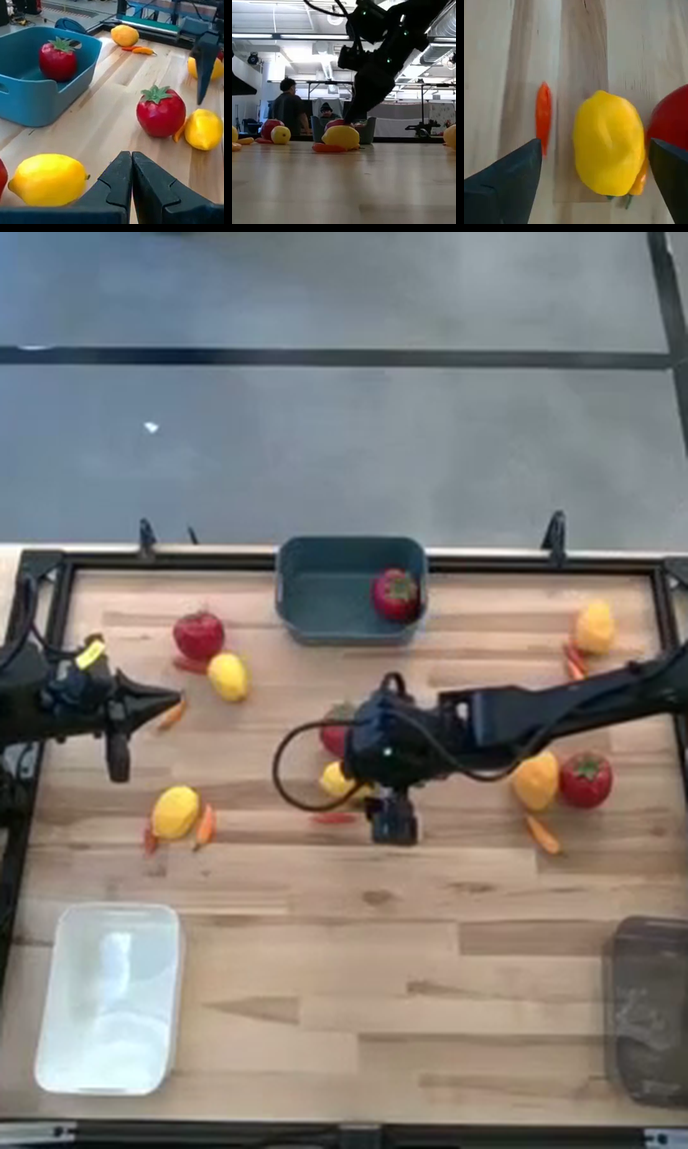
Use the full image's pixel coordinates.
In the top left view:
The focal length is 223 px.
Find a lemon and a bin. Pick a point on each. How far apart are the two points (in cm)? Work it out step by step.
Lemon: at (49, 179), depth ~ 19.4 cm
Bin: at (22, 71), depth ~ 40.5 cm
Offset across the image ~ 18.2 cm
Depth offset = 40.5 - 19.4 = 21.1 cm
Total distance = sqrt(offset across the image**2 + depth offset**2) = sqrt(18.2**2 + 21.1**2) = 27.9 cm
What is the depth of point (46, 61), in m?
0.382
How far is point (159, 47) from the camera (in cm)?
65.9
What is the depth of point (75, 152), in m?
0.282
